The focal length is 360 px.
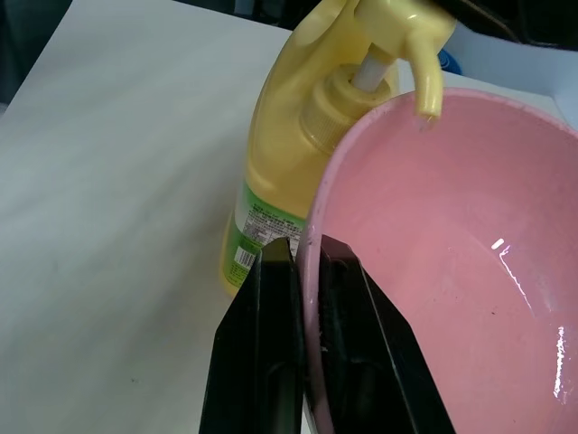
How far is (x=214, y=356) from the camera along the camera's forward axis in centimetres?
6.1

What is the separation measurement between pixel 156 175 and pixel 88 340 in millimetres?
122

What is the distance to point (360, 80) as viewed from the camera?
11.5 centimetres

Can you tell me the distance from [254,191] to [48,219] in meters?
0.161

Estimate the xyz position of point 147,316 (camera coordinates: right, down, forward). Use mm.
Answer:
(-80, 59, 208)

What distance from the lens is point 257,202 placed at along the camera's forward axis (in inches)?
5.95

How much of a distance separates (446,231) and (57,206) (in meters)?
0.234

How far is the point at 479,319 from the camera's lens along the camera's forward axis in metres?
0.140

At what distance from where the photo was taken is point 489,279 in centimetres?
14.4

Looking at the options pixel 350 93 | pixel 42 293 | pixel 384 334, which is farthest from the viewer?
pixel 42 293

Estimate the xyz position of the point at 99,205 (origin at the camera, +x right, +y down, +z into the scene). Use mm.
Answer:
(-126, -8, 243)

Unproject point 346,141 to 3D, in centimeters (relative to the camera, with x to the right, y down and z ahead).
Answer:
(1.4, -1.7, 8.3)

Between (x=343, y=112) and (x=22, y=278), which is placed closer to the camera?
(x=343, y=112)

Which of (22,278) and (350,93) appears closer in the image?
(350,93)

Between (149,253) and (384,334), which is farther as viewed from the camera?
(149,253)

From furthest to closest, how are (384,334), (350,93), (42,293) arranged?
(42,293) → (350,93) → (384,334)

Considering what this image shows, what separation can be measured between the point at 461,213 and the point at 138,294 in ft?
0.595

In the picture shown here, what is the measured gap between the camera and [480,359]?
136 millimetres

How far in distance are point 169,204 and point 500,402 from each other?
0.217m

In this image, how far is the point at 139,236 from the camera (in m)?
0.236

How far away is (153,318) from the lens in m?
0.208

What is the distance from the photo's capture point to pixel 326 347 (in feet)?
0.209
